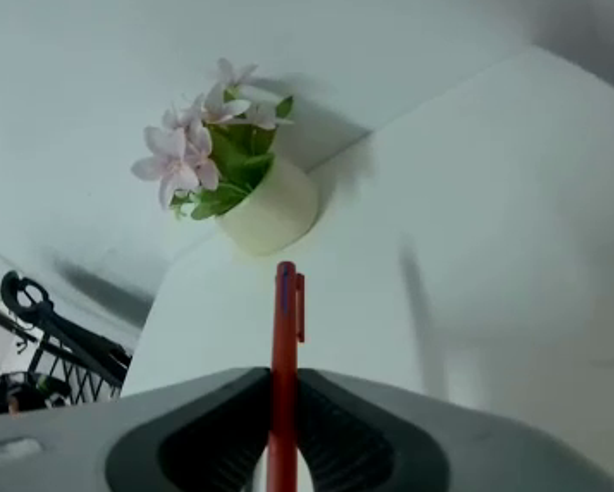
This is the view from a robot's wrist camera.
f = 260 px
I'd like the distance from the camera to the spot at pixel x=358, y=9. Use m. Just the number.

0.217

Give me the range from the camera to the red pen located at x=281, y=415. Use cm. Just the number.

9.9

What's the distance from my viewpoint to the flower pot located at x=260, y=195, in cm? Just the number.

26.7

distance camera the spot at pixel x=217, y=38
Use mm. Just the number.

246

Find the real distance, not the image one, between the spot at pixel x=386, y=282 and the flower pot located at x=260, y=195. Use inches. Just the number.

6.1

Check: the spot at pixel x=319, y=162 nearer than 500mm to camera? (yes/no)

yes

